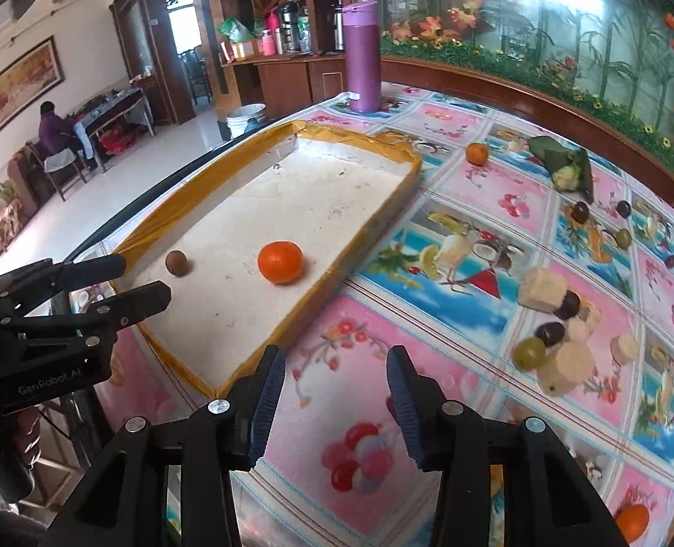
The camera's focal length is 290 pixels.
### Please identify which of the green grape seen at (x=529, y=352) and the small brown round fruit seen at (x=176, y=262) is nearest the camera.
the green grape

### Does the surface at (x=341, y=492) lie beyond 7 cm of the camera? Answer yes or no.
yes

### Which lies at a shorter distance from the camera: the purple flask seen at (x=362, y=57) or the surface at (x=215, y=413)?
the surface at (x=215, y=413)

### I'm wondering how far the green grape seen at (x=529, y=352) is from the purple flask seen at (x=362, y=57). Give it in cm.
approximately 49.0 cm

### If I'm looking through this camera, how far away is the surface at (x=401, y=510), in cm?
approximately 11.8 cm

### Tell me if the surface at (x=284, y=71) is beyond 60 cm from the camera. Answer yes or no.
yes

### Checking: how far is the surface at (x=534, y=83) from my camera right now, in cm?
approximately 77.6 cm

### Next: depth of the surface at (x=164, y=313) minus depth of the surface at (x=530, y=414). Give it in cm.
approximately 6.9 cm

